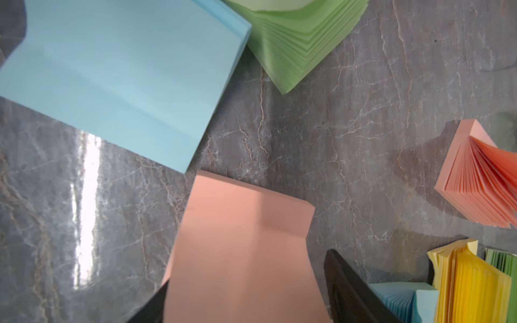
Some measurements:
Query: Which direction, left or right, aligns the end effector with the blue page at (124, 67)?
Result: Left.
Query: depth from camera for the blue page at (124, 67)
Answer in inches.
Result: About 3.1 in.
